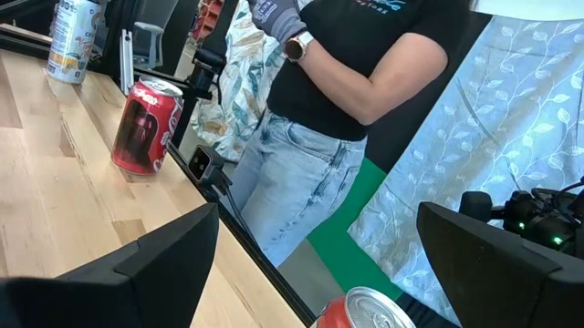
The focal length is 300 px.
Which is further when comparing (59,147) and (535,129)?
(535,129)

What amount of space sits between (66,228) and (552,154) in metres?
0.958

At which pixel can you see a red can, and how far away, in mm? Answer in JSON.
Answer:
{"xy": [144, 127], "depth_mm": 375}

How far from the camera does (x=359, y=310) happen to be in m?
0.192

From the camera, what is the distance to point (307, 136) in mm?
663

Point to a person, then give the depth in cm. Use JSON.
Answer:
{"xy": [347, 82], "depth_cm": 55.0}

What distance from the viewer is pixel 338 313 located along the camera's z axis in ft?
0.614

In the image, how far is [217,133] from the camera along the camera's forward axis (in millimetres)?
2390

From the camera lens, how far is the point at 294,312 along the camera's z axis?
0.321 metres

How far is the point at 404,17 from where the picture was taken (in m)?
0.559

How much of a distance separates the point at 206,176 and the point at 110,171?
124mm

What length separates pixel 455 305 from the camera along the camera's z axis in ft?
0.289

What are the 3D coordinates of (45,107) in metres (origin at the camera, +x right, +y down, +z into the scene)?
(-0.374, -0.090, 0.439)

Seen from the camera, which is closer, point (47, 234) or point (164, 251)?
point (164, 251)

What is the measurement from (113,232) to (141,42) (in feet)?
8.610

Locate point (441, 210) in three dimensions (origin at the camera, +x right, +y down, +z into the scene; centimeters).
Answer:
(4.8, 1.4, 9.5)

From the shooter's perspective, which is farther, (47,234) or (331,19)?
(331,19)

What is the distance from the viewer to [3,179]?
294 millimetres

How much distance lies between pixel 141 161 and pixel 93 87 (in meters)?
0.306
